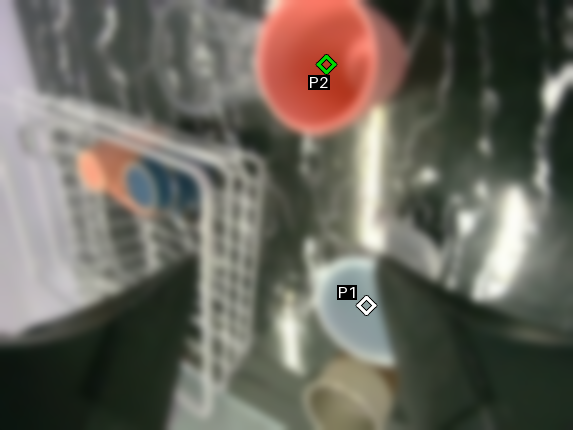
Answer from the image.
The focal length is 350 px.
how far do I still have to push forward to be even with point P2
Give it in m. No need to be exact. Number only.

0.18

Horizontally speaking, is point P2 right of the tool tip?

Yes

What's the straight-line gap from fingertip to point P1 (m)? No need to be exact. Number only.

0.17

